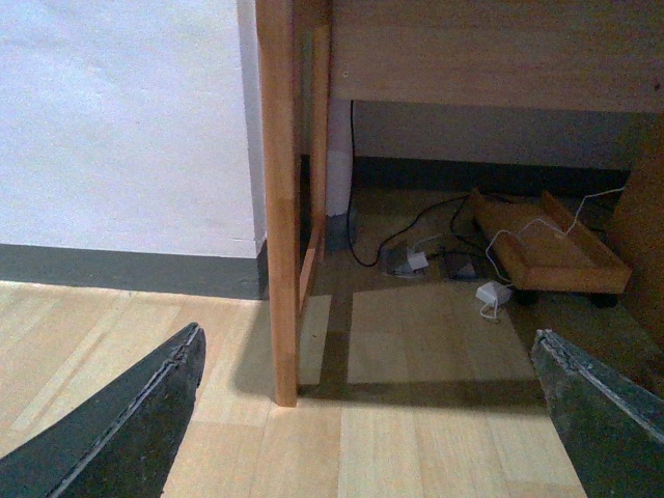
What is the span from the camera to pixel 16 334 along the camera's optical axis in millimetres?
834

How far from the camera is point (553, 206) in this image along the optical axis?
42.88 inches

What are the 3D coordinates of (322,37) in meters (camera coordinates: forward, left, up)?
(0.796, 0.018, 0.420)

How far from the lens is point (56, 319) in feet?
2.890

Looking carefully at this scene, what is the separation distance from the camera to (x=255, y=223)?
850 millimetres

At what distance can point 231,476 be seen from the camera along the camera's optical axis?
1.912 ft

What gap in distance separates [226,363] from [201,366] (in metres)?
0.708

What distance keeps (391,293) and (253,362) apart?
354 mm

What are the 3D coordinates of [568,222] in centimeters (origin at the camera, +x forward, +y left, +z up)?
(102.7, -59.0, 8.1)

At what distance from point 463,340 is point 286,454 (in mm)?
413

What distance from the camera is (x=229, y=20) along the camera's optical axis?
62.4cm

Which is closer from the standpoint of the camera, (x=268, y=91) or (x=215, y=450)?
(x=268, y=91)

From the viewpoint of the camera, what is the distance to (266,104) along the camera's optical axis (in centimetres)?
42.7

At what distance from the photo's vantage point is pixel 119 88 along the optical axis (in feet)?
2.251

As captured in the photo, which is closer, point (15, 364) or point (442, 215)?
point (15, 364)

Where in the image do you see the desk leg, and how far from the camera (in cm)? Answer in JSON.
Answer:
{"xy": [277, 208], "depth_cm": 48.3}

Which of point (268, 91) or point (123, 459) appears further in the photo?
point (268, 91)

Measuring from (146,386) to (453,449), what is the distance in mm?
646
